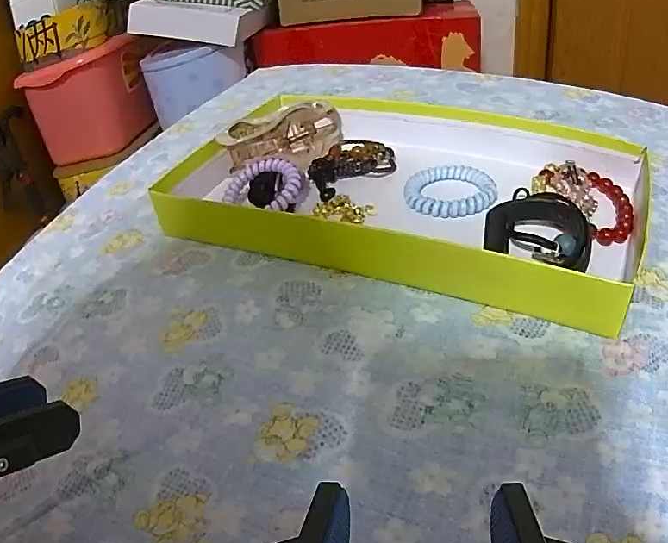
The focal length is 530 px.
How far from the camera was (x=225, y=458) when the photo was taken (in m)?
0.197

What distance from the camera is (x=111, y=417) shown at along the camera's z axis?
22.2 cm

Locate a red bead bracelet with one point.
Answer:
(610, 207)

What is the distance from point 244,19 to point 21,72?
0.452m

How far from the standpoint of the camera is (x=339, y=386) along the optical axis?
0.709 ft

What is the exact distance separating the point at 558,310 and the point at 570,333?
1.2 centimetres

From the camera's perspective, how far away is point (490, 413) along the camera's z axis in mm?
194

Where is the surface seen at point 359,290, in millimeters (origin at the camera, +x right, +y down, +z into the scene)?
(13, 9, 260)

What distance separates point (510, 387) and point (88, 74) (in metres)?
0.893

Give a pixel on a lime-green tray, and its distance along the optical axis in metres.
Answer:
(384,259), 0.253 metres

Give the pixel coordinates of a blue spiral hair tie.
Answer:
[451,191]

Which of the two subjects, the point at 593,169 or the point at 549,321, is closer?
the point at 549,321

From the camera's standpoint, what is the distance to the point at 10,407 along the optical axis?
0.174 metres

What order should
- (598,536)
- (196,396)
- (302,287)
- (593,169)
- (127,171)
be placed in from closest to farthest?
(598,536)
(196,396)
(302,287)
(593,169)
(127,171)

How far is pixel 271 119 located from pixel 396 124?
9.0 centimetres

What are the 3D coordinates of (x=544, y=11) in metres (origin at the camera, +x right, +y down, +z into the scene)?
(0.387, -0.537, 0.909)

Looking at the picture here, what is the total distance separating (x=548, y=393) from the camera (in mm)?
197

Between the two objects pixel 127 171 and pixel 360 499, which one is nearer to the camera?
pixel 360 499

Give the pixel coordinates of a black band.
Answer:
(537, 233)

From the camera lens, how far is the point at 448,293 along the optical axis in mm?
246

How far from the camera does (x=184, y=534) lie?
0.567 feet
